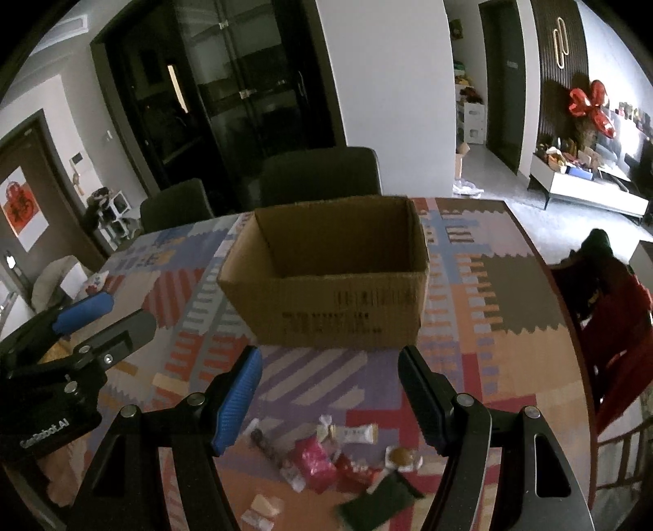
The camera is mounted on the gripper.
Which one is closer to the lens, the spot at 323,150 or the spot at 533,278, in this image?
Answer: The spot at 533,278.
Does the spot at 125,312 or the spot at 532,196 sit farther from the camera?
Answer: The spot at 532,196.
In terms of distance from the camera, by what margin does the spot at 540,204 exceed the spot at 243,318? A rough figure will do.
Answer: 1.27 meters.
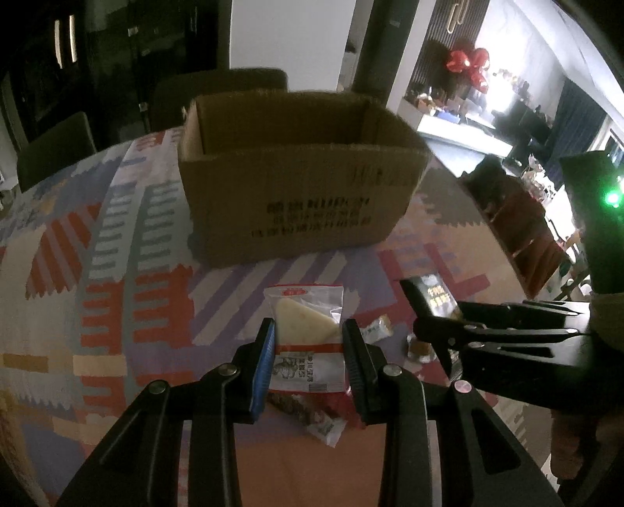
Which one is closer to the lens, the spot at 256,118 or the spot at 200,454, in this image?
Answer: The spot at 200,454.
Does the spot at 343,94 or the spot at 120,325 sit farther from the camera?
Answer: The spot at 343,94.
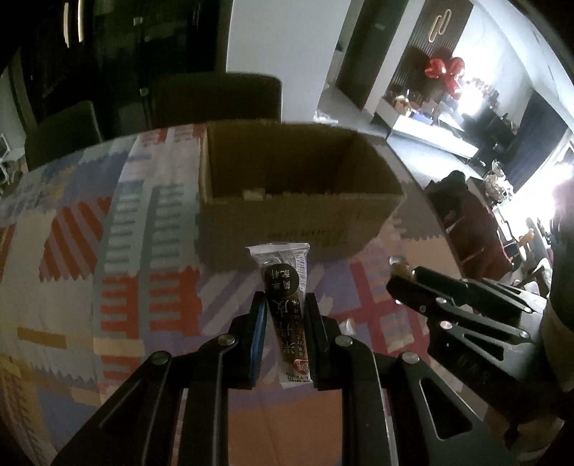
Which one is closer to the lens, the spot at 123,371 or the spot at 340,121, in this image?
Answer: The spot at 123,371.
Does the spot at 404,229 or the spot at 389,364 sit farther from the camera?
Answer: The spot at 404,229.
